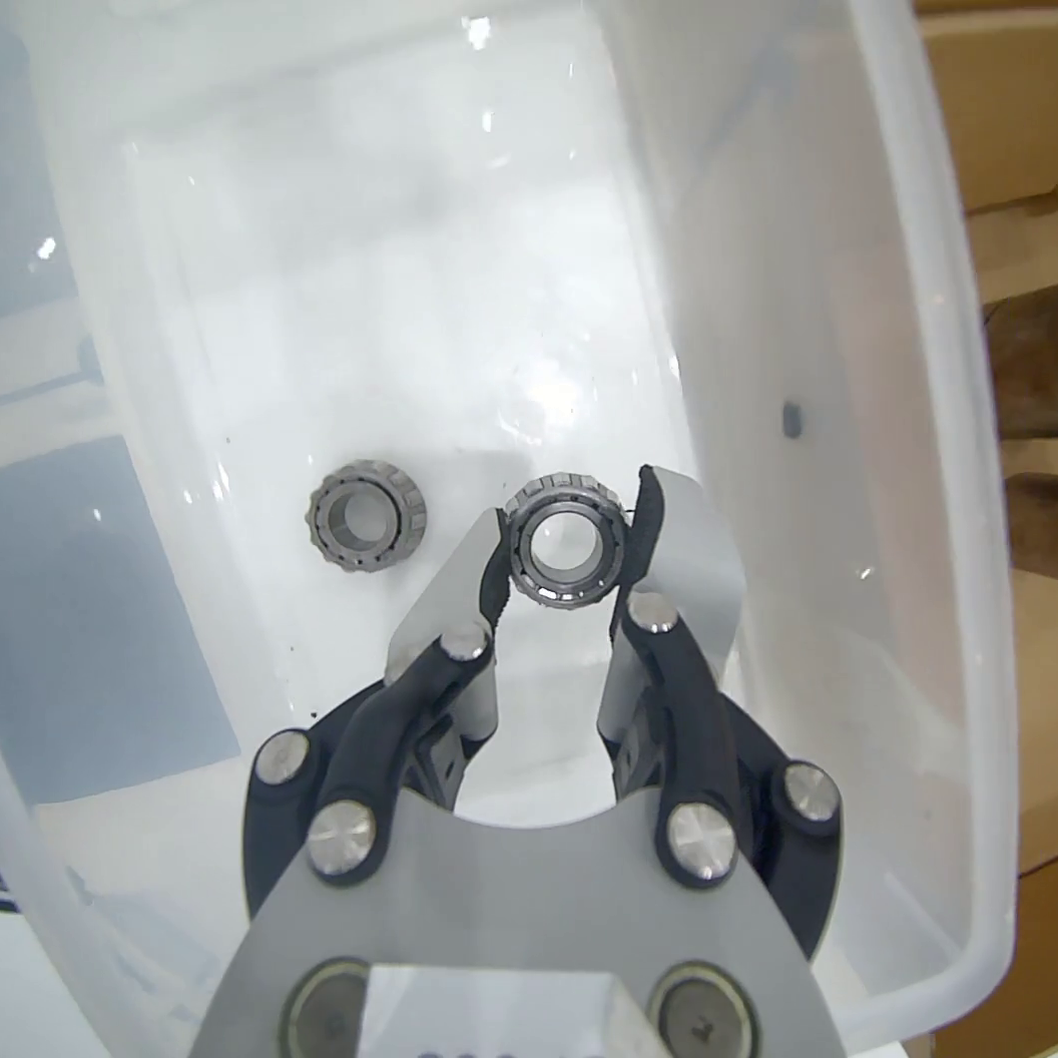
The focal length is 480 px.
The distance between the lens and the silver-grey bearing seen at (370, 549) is 16 centimeters.
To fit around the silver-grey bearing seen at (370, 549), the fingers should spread 4 centimeters.
